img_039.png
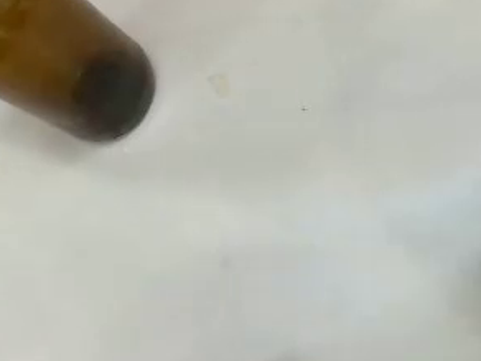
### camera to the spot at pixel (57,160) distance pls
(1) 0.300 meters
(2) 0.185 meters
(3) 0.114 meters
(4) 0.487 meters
(1)

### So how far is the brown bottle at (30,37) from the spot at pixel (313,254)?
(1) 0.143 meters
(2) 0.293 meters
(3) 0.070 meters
(1)

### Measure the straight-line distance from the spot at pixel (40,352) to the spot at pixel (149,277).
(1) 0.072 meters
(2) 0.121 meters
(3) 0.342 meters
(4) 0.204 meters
(1)

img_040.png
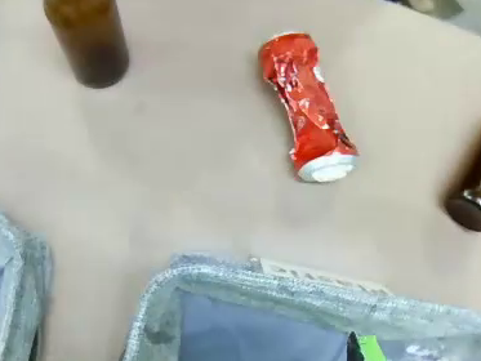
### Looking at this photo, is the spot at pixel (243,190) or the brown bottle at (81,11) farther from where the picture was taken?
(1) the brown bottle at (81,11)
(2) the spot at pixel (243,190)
(2)

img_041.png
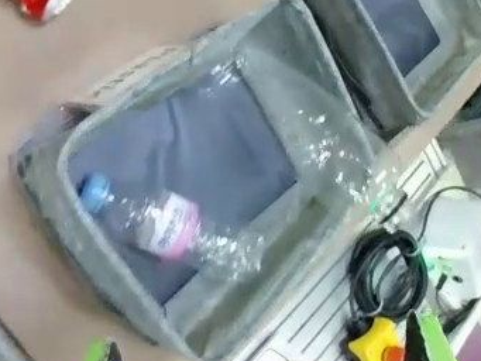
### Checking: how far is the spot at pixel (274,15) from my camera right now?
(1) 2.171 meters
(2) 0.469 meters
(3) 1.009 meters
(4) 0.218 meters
(2)

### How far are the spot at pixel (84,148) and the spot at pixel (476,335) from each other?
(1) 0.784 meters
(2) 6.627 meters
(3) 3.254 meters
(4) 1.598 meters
(1)

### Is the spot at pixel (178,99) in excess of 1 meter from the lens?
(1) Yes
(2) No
(2)

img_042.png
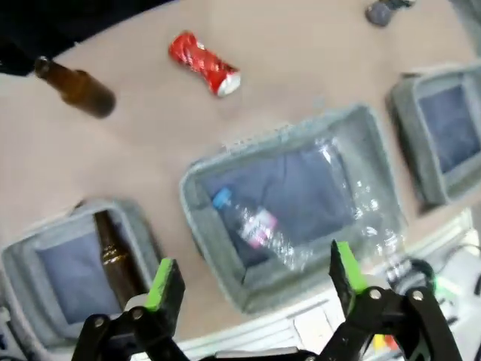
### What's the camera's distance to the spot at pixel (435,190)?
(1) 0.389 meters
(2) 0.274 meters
(1)

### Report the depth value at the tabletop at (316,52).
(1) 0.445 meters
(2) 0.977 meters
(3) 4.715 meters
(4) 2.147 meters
(1)

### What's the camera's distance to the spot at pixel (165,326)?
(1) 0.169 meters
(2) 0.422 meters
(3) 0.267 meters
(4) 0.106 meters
(4)

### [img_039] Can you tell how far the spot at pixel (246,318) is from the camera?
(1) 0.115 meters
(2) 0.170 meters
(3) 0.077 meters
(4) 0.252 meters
(4)

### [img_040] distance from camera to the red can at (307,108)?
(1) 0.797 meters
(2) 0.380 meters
(2)

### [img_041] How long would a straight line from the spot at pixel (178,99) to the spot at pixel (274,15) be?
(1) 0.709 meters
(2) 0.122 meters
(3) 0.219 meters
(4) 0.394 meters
(2)

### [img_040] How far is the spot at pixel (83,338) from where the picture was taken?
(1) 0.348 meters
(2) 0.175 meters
(1)

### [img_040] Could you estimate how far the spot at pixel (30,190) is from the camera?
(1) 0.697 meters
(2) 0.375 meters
(2)

